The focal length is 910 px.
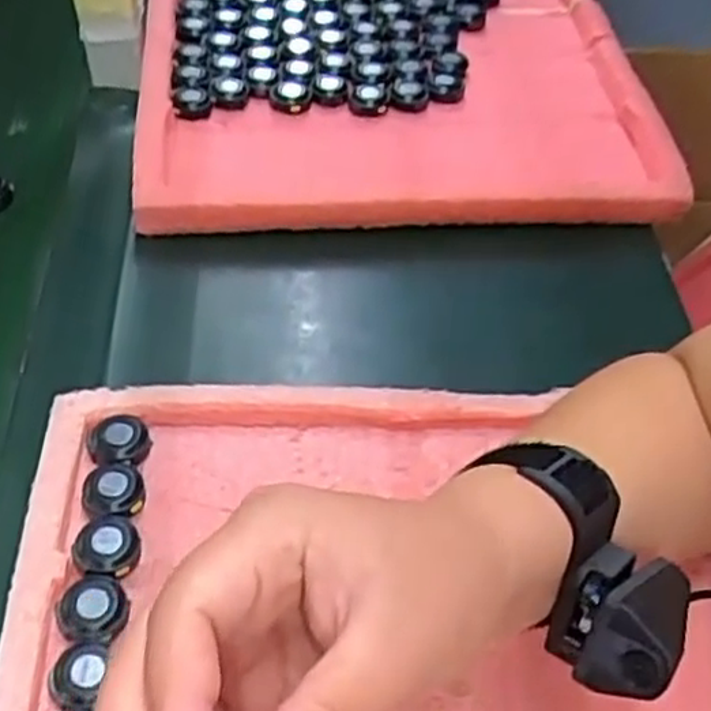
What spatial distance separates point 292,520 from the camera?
237 millimetres

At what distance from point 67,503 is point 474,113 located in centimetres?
43.8

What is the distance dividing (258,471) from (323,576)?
239mm

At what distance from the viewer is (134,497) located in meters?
0.443

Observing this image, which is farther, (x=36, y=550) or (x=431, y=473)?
(x=431, y=473)

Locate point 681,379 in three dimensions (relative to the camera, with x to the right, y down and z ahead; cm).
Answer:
(14.4, 1.1, 40.6)

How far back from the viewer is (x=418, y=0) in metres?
0.801

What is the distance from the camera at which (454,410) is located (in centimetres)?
49.6

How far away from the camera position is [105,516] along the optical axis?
431mm

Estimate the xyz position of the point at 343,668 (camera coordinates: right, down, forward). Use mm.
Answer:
(-3, 75, 217)

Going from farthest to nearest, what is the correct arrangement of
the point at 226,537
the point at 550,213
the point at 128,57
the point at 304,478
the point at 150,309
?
the point at 128,57 → the point at 550,213 → the point at 150,309 → the point at 304,478 → the point at 226,537

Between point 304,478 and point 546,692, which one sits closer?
point 546,692

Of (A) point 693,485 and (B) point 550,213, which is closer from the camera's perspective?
(A) point 693,485

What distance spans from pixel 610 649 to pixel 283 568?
0.420ft

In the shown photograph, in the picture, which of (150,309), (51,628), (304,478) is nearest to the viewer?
(51,628)

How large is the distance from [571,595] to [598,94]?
1.708ft

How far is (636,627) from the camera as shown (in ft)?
0.969

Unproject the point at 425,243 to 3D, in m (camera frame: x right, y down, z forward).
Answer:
(0.048, -0.078, 0.632)

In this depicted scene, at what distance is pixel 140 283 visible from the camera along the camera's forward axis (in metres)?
0.569

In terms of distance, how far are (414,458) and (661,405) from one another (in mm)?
136

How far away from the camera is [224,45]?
0.738 metres

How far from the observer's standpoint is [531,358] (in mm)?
615

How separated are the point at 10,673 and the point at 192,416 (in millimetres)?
158
